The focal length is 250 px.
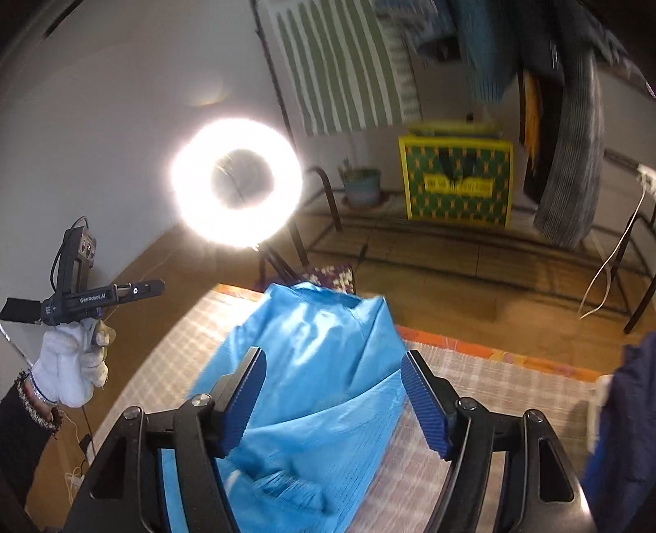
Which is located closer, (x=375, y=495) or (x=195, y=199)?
(x=375, y=495)

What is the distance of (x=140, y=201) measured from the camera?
6.116 ft

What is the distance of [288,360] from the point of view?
0.352 meters

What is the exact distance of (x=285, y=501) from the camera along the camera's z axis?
7.63 inches

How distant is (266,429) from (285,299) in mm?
243

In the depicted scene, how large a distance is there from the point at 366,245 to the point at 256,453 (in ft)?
3.219

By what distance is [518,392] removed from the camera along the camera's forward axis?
0.231m

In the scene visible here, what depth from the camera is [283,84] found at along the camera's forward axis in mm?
752

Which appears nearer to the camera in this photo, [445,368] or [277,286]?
[445,368]

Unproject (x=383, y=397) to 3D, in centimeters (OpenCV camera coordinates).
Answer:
(6.4, 12.6, 26.3)

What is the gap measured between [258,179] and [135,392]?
1.794ft

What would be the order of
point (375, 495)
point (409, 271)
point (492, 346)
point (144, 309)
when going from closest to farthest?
1. point (375, 495)
2. point (492, 346)
3. point (409, 271)
4. point (144, 309)

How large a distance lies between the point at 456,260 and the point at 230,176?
2.782 ft

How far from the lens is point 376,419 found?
25.5 cm

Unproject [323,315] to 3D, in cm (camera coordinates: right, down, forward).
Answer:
(-0.5, 4.6, 39.8)

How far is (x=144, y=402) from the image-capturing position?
369 millimetres

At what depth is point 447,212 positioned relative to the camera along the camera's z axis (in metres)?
0.699
